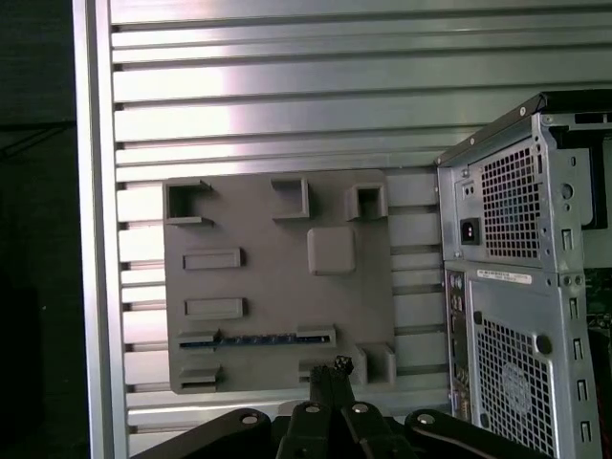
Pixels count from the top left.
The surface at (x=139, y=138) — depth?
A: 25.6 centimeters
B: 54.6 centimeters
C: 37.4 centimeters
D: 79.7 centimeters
C
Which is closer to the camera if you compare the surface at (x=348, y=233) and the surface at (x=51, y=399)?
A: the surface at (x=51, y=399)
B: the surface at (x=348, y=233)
B
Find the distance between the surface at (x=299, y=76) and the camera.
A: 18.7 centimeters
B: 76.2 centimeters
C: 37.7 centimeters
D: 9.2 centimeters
C
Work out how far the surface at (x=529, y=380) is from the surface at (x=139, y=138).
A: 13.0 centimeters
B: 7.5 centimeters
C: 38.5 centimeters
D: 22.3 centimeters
C
